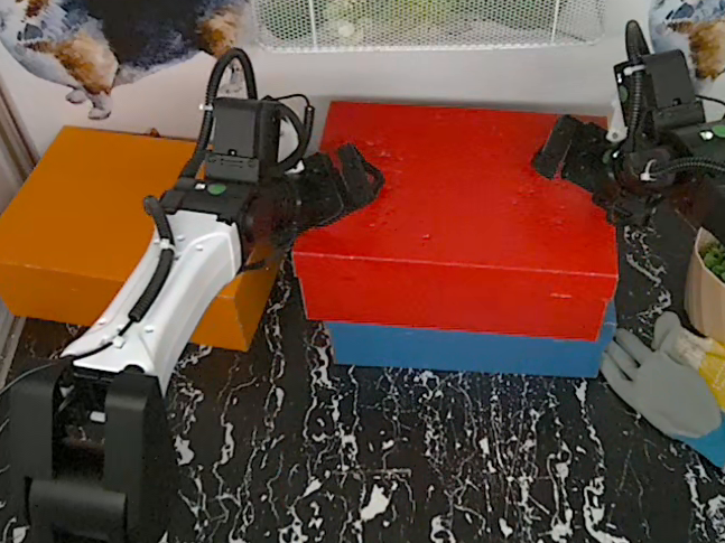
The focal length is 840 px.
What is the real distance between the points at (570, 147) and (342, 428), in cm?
42.1
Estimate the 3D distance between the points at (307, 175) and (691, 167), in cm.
37.7
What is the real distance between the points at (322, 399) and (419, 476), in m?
0.153
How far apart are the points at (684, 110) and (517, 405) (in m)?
0.427
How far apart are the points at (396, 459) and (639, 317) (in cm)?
37.5
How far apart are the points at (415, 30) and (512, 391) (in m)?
0.443
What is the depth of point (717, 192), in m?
0.663
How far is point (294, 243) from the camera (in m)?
0.884
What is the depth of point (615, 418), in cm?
100.5
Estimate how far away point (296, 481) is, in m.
0.954
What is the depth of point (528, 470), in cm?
95.9
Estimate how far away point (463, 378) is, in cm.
104.0
